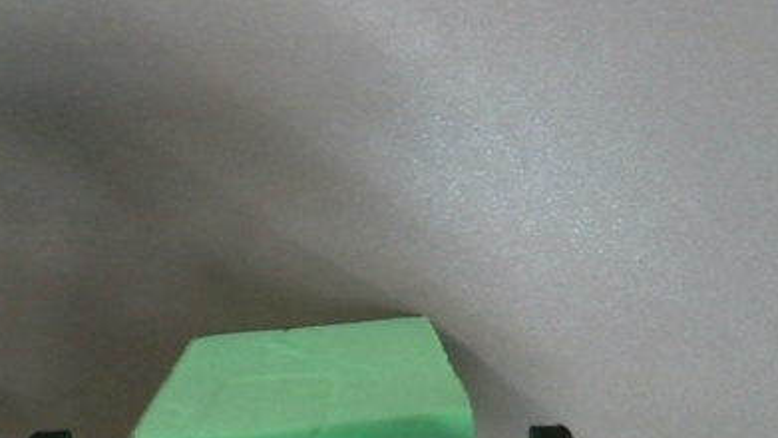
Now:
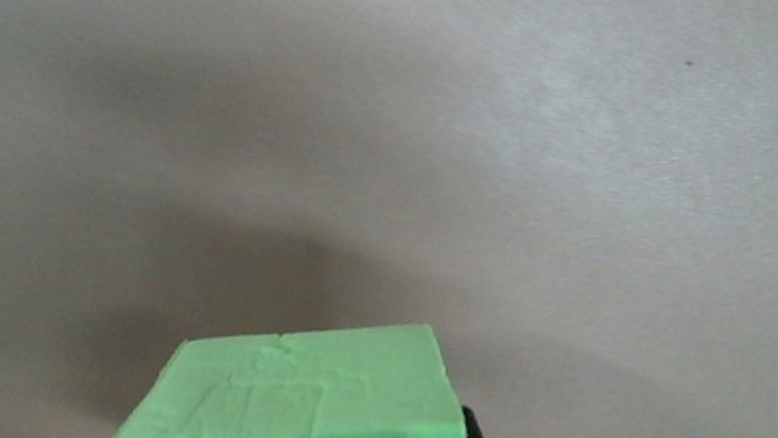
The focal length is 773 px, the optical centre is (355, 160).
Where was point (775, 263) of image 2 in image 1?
[602, 244]
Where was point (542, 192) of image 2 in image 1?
[337, 105]
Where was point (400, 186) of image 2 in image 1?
[162, 65]
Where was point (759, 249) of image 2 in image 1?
[586, 224]
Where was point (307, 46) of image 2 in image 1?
out of view
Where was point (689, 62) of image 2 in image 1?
out of view
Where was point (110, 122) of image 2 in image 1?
out of view
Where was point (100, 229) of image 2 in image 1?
out of view
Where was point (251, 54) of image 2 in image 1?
out of view
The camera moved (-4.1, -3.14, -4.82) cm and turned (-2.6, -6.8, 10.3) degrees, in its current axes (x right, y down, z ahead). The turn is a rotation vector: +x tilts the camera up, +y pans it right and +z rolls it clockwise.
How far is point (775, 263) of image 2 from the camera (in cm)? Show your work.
Match in image 1: (602, 244)
Lens distortion: small
Corrected for the turn = (602, 244) rotated by (2.6, 6.8, -10.3) degrees = (715, 156)
Disparity in y = 156 − 263 = -107 px
Pixels from centre = 156 − 160 = -4 px
Depth = (focal length × move down − pixels from centre × move ahead) / disparity = (773 × (-3.14) − (-4) × (-4.82)) / (-107) = (-2427.22 − 19.28) / (-107) = -2446.5 / (-107) = 22.9 cm
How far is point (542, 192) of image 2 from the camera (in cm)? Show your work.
Match in image 1: (337, 105)
Lens distortion: small
Corrected for the turn = (337, 105) rotated by (2.6, 6.8, -10.3) degrees = (416, 65)
Disparity in y = 65 − 192 = -127 px
Pixels from centre = 65 − 160 = -95 px
Depth = (focal length × move down − pixels from centre × move ahead) / disparity = (773 × (-3.14) − (-95) × (-4.82)) / (-127) = (-2427.22 − 457.9) / (-127) = -2885.12 / (-127) = 22.7 cm
